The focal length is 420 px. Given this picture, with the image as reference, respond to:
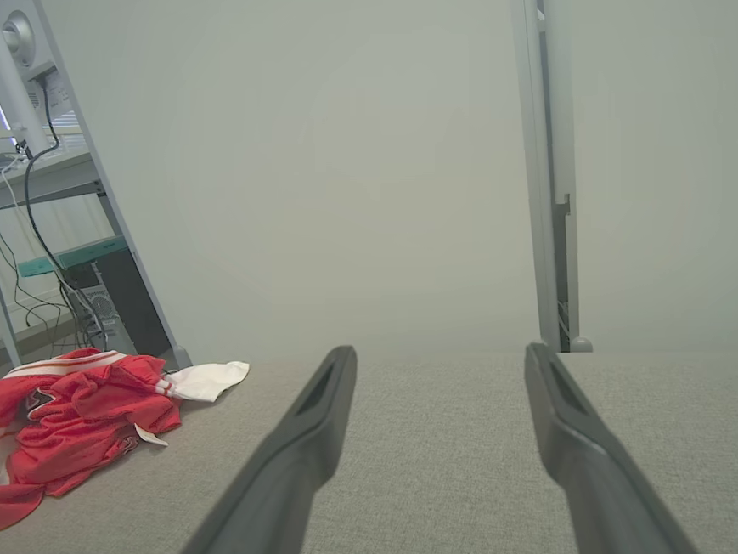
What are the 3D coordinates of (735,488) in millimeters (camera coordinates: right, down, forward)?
(221, 127, 208)

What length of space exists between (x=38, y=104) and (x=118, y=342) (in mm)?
822

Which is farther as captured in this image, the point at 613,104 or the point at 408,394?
the point at 613,104

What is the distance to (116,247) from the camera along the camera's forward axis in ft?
5.683

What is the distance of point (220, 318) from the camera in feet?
3.535

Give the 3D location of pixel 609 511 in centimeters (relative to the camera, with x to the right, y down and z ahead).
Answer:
(3.7, 3.6, 5.6)

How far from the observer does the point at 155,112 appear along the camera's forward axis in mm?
956

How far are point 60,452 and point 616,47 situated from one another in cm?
79.3

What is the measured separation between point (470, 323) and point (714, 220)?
425 mm

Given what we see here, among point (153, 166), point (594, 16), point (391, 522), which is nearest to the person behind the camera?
point (391, 522)

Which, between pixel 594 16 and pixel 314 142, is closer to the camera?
pixel 594 16

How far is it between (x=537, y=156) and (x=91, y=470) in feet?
2.249

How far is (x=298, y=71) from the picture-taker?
2.579 feet

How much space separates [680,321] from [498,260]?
0.316 m

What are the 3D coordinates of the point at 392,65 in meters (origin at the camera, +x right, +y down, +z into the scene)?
(0.041, -0.339, 0.710)

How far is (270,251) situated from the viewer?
37.00 inches

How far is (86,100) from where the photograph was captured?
103.1 cm

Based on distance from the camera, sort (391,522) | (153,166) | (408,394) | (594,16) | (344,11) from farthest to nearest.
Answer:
(153,166), (344,11), (594,16), (408,394), (391,522)

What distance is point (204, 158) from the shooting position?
36.94 inches

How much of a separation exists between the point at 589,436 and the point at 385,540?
0.739ft

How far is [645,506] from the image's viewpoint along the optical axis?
0.054 metres

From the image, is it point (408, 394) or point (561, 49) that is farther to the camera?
point (561, 49)

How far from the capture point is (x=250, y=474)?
0.069 metres
